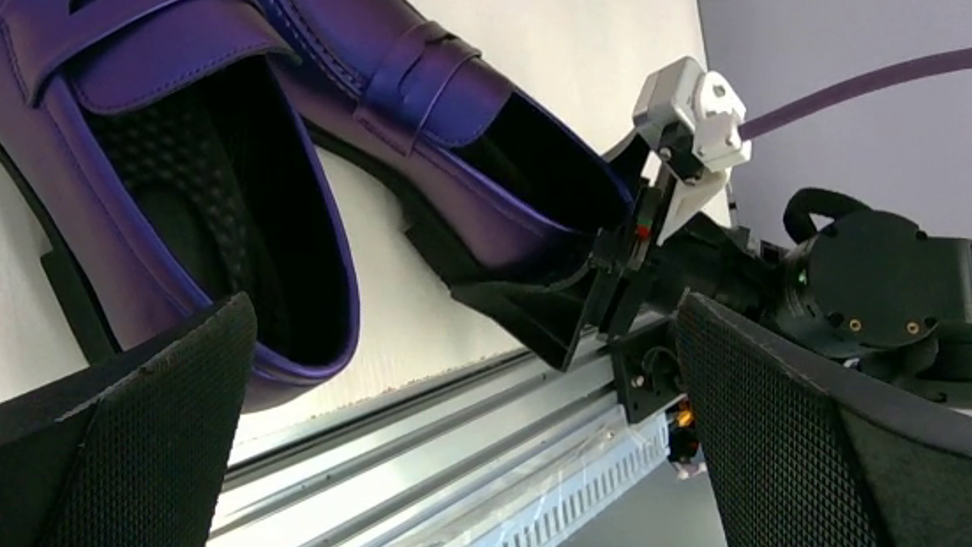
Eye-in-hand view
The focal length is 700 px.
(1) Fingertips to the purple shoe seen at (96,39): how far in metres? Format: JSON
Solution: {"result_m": 0.159}
